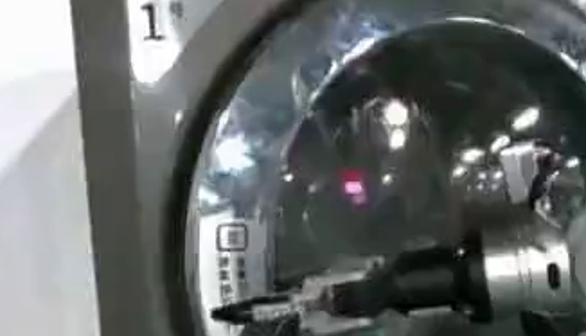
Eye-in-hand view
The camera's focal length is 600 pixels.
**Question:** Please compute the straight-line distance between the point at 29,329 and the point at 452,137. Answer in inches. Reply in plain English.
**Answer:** Measured in 3D, the distance from the point at 29,329 to the point at 452,137 is 39.9 in.

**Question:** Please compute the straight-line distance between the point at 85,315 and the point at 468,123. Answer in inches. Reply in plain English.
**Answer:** Measured in 3D, the distance from the point at 85,315 to the point at 468,123 is 38.5 in.

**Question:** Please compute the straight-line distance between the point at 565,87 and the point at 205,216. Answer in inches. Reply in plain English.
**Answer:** Measured in 3D, the distance from the point at 565,87 to the point at 205,216 is 16.0 in.

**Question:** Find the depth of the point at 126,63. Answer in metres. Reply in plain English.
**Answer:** The z-distance from the camera to the point at 126,63 is 0.540 m.

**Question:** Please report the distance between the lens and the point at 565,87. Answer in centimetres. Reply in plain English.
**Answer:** The point at 565,87 has a depth from the camera of 62.1 cm.

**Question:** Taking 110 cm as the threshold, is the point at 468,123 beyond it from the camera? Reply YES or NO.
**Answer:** NO

